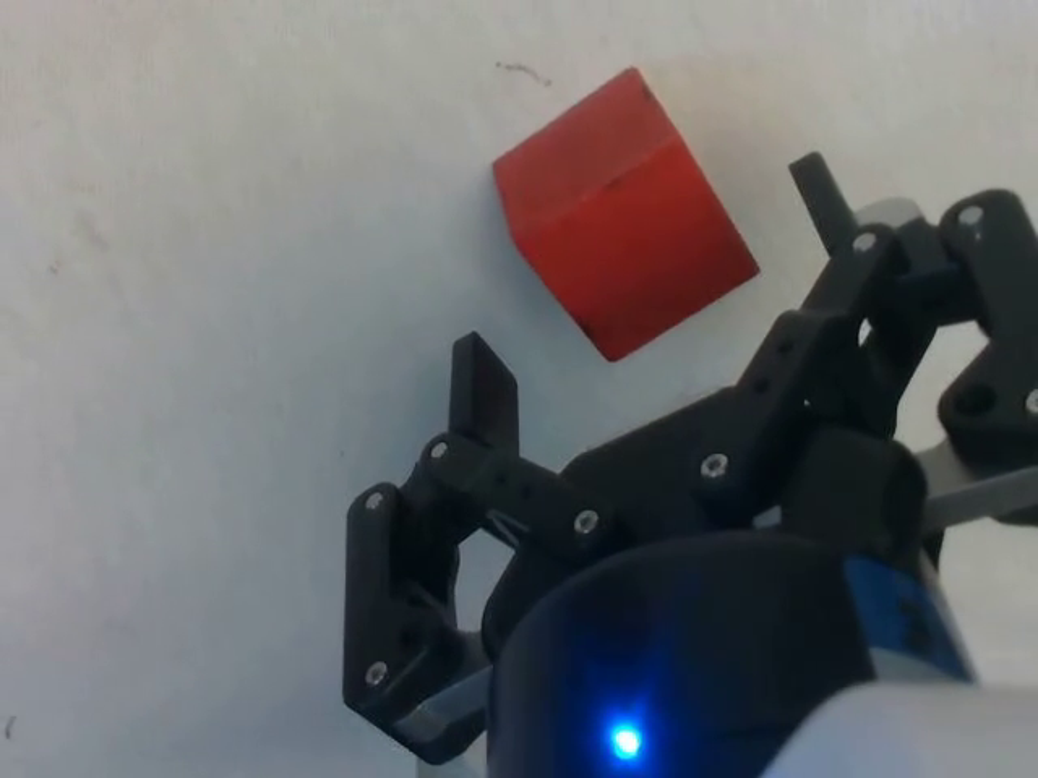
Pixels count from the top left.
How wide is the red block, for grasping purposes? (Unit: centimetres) about 4.7 cm
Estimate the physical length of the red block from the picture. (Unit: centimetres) about 6.7 cm
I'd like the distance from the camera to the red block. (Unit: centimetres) about 24.7 cm
